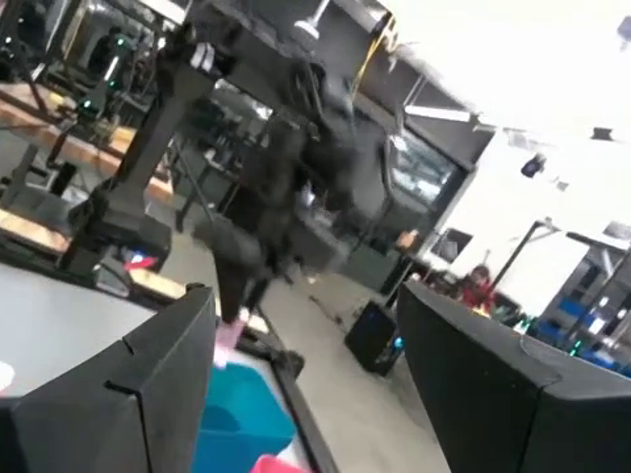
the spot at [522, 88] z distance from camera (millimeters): 3880
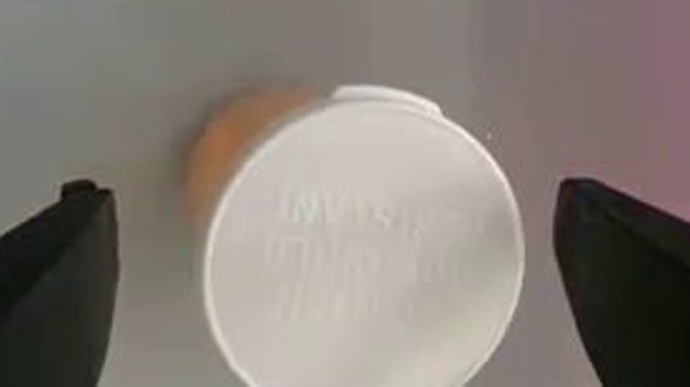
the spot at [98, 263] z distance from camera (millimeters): 96
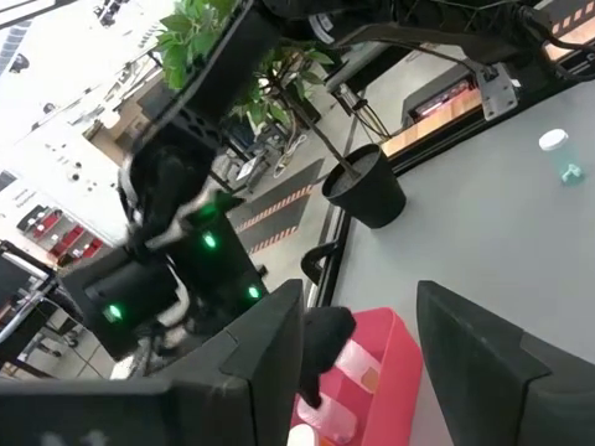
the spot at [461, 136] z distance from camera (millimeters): 634
